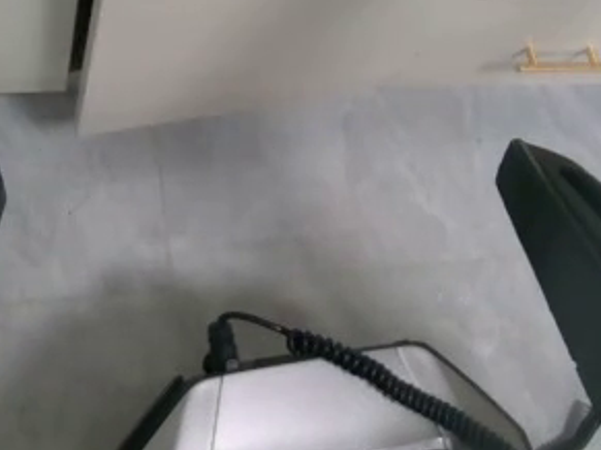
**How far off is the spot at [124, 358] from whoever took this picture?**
Approx. 80.6 cm.

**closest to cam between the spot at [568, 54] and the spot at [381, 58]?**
The spot at [381, 58].

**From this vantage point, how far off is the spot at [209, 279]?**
Approx. 86.9 cm.

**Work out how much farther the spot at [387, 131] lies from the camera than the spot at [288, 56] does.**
Approx. 27.9 cm.

